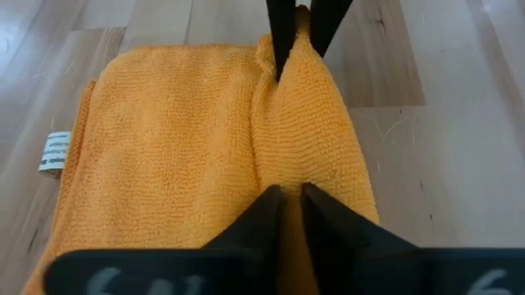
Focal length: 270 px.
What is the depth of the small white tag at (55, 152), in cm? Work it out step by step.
True size ≈ 2.1 cm
Edge pixels: (49, 174), (61, 131)
Apparent size = √((61 − 49)² + (174 − 131)²) = 45 px
Distance = focal length × true size ÷ apparent size = 270 × 2.1 ÷ 45 = 12.6 cm
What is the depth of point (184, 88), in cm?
13.0
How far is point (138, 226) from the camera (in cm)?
10.7
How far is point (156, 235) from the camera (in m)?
0.106
